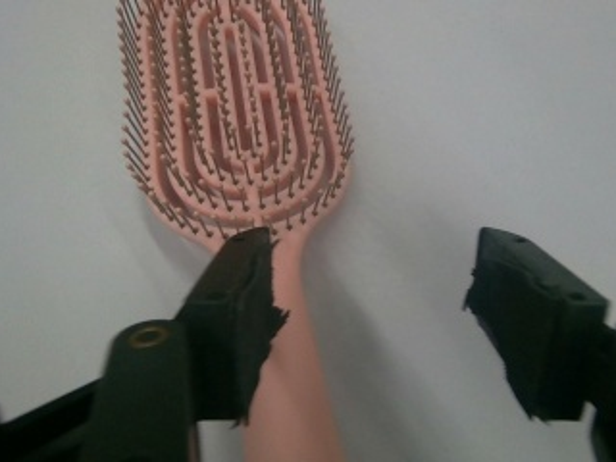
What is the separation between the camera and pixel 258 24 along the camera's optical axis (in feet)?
0.50

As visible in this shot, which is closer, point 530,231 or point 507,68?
point 530,231

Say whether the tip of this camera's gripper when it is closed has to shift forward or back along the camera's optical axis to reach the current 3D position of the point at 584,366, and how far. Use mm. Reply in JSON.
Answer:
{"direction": "back", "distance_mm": 44}

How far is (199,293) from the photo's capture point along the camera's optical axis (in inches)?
2.81

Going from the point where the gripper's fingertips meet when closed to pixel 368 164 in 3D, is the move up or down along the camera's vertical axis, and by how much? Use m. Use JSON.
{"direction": "up", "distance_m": 0.032}

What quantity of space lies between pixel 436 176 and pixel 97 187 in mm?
124

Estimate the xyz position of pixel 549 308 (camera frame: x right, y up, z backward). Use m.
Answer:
(0.041, -0.013, -0.068)

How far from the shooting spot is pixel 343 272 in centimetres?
14.6

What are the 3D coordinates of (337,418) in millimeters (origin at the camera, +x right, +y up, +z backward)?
(10, -59, -132)

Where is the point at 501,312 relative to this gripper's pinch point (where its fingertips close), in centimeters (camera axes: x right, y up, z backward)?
(2.3, -1.0, 2.8)

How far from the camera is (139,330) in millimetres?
67

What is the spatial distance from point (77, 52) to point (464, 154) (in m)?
0.16

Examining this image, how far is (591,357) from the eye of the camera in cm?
6.6

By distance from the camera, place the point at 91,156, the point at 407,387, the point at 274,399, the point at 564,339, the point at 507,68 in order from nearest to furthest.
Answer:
the point at 564,339 → the point at 274,399 → the point at 407,387 → the point at 91,156 → the point at 507,68

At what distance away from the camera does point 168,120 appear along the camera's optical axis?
14.2cm

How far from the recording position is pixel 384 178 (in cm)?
15.8

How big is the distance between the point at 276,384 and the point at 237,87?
0.10 m

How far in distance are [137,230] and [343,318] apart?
77 mm

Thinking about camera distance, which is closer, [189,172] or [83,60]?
[189,172]

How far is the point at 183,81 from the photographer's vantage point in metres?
0.15

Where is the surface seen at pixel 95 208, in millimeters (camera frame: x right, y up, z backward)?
(-73, 8, -149)

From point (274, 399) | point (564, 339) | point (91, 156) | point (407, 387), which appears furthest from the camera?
point (91, 156)

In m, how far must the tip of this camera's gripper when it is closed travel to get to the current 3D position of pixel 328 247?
0.04

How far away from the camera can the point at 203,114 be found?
0.14 metres

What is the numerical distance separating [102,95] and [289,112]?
0.07 meters

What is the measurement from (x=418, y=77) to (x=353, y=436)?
140 millimetres

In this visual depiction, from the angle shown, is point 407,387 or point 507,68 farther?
point 507,68
